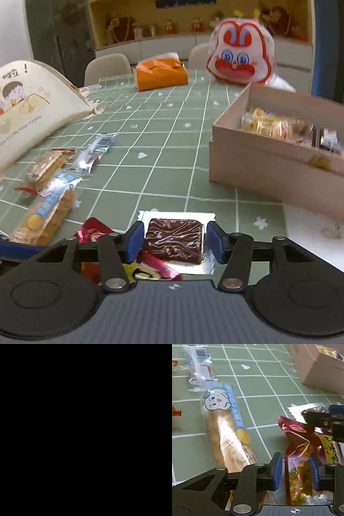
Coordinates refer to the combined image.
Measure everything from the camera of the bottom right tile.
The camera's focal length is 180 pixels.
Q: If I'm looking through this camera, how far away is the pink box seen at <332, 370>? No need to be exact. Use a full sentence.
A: The z-distance from the camera to the pink box seen at <332, 370> is 28 cm.
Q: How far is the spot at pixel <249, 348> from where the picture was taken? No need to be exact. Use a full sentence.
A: The distance from the camera to the spot at pixel <249, 348> is 33 cm.
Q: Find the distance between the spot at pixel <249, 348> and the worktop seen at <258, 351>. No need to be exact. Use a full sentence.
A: The straight-line distance between the spot at pixel <249, 348> and the worktop seen at <258, 351> is 2 cm.
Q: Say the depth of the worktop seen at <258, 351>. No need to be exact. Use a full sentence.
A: The worktop seen at <258, 351> sits 34 cm from the camera.
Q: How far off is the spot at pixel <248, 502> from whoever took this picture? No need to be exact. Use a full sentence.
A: The estimated depth of the spot at pixel <248, 502> from the camera is 7 cm.
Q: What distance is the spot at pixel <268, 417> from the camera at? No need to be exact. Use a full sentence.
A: The camera's distance to the spot at pixel <268, 417> comes out to 23 cm.
